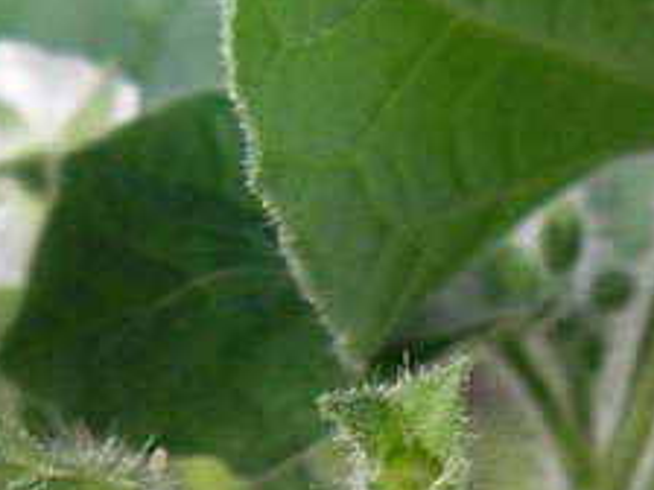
distance camera to the green leaf at pixel (170, 298) - 12.3 cm
the green leaf at pixel (170, 298) width estimate - 1.1 cm
